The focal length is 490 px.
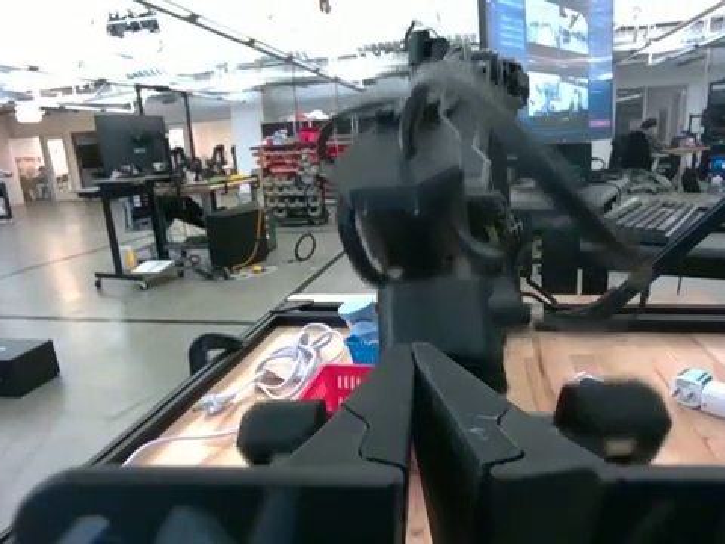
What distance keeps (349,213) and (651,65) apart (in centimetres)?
509.2

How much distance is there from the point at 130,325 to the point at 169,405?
3.105m

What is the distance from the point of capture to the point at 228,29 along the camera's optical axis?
4.796 meters

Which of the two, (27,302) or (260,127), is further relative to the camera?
(260,127)

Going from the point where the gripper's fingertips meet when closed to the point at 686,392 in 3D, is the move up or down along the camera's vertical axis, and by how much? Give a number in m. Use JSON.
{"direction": "down", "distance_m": 0.105}

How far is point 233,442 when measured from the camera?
0.497 meters

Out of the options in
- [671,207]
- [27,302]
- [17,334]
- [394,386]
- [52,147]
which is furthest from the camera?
[52,147]

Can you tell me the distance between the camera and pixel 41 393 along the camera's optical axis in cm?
244.5

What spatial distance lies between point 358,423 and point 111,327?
12.105 feet

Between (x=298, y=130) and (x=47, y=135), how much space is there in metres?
2.806

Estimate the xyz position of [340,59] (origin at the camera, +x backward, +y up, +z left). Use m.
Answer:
(-4.897, 2.120, 0.219)

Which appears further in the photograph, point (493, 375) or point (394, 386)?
point (493, 375)

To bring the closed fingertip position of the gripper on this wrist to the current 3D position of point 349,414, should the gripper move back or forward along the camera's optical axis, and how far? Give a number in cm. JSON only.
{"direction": "back", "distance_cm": 3.8}

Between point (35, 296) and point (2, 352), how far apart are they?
5.971ft

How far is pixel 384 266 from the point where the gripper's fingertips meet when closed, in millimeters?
141

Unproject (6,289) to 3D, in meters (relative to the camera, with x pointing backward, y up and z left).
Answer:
(-4.316, -0.154, 3.150)

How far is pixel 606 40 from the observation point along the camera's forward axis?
1.336 metres

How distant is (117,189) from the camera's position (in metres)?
3.676

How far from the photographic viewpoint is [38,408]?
2310 millimetres

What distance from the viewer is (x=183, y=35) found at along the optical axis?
4.879 meters

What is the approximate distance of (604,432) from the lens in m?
0.196

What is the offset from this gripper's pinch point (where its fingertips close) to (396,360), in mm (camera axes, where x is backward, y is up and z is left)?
(15, 3, 5)

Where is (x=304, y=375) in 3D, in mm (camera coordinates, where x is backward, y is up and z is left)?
(-606, -128, 72)

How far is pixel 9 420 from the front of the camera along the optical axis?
222.1cm

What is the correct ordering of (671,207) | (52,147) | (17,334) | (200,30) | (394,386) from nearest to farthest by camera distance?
(394,386)
(671,207)
(17,334)
(200,30)
(52,147)

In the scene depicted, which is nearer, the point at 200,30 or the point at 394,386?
the point at 394,386

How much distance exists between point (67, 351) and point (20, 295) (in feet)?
5.405
